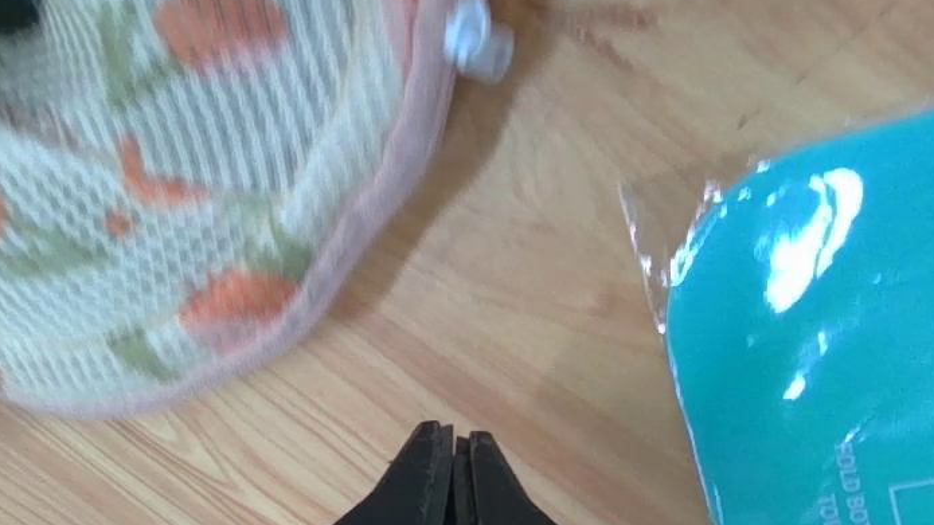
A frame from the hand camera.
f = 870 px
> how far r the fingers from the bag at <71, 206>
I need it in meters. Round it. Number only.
0.08
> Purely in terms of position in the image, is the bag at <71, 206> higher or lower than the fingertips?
higher
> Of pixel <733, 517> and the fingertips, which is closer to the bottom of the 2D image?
pixel <733, 517>
